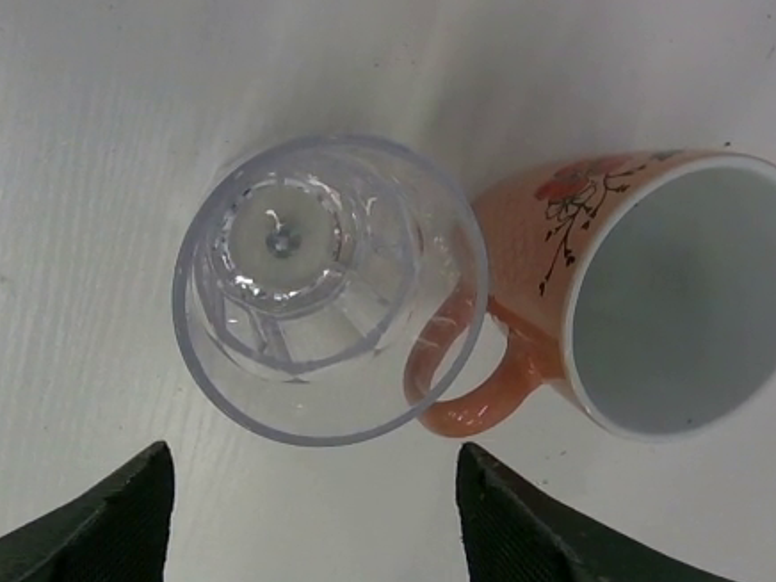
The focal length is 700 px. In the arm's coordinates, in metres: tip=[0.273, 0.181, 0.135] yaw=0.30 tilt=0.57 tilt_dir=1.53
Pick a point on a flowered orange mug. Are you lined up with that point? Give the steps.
Flowered orange mug: pixel (680, 294)
Going straight down, the gripper lands at: (244, 307)
Offset right in the image ≈ 0.142 m
Offset up in the image ≈ 0.012 m
Image right, in the arm's axes = (cos(yaw), sin(yaw)) = (cos(0.30), sin(0.30)) = (0.955, 0.296)
Image up, in the arm's axes = (-sin(yaw), cos(yaw)) = (-0.296, 0.955)
Move = offset right * image right + offset up * image up = 0.142 * (0.955, 0.296) + 0.012 * (-0.296, 0.955) = (0.132, 0.053) m
Target = tip + move = (0.273, 0.181) + (0.132, 0.053) = (0.405, 0.234) m
Length of the move = sqrt(0.132^2 + 0.053^2) = 0.142 m
Lined up (within 0.02 m)? 0.142 >= 0.02, so no
